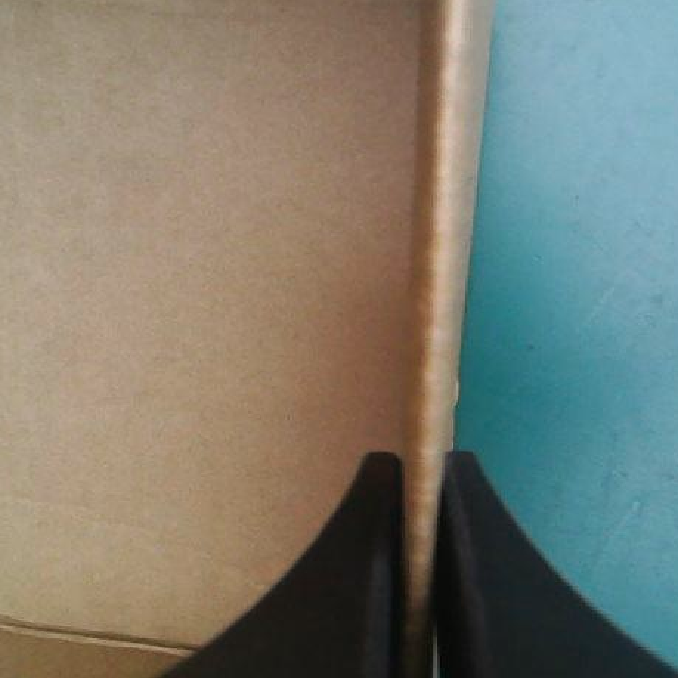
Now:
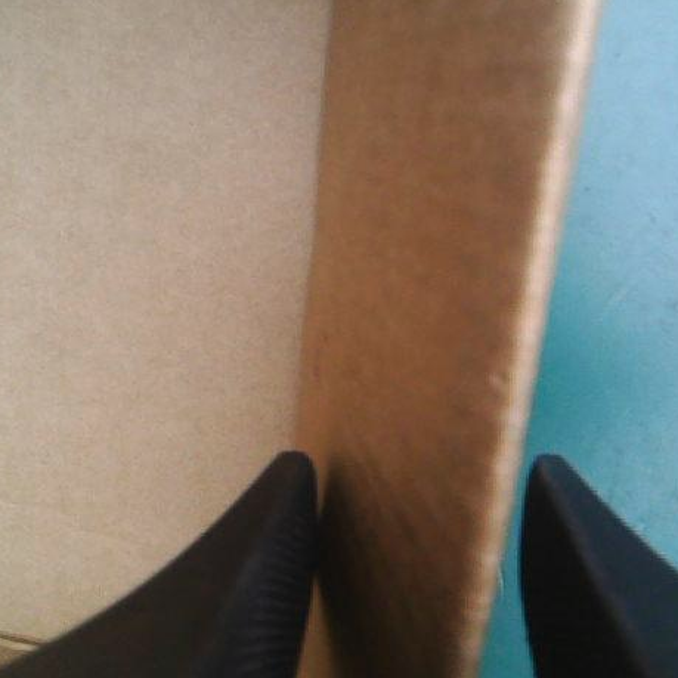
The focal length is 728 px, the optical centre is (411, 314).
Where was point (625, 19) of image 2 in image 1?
[607, 43]
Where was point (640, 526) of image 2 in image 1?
[635, 506]
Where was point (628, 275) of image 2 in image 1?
[617, 273]
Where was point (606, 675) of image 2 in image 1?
on the gripper
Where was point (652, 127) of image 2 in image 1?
[634, 139]
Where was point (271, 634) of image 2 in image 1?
on the gripper
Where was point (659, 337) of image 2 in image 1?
[647, 329]
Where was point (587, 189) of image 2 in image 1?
[577, 196]
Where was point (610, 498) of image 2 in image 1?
[607, 480]
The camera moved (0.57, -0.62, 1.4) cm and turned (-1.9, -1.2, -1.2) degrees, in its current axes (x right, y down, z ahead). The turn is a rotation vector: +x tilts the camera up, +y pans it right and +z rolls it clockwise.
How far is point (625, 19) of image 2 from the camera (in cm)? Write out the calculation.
In image 1: (607, 43)
Lens distortion: small
Without the rotation = (607, 43) rotated by (1.9, 1.2, 1.2) degrees = (632, 18)
Shift in x = 632 − 625 = 7 px, too small to triangulate
Depth ≈ 15.6 cm
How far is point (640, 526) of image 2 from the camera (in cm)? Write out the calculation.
In image 1: (635, 506)
Lens distortion: small
Without the rotation = (635, 506) rotated by (1.9, 1.2, 1.2) degrees = (646, 486)
Shift in y = 486 − 526 = -40 px
Pixels from centre = 486 − 314 = 172 px
Depth = (focal length × move down − pixels from centre × move ahead) ÷ shift = (728 × (-0.62) − 172 × 1.4) ÷ (-40) = (-451.36 − 240.8) ÷ (-40) = -692.16 ÷ (-40) = 17.3 cm
